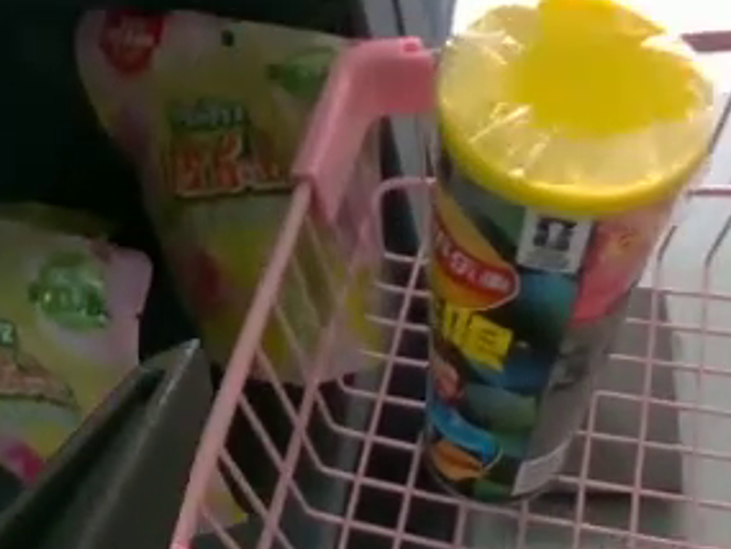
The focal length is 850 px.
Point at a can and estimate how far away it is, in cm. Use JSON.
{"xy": [560, 180], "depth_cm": 19.3}
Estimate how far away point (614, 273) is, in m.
0.226
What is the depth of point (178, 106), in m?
0.429
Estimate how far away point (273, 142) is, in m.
0.422
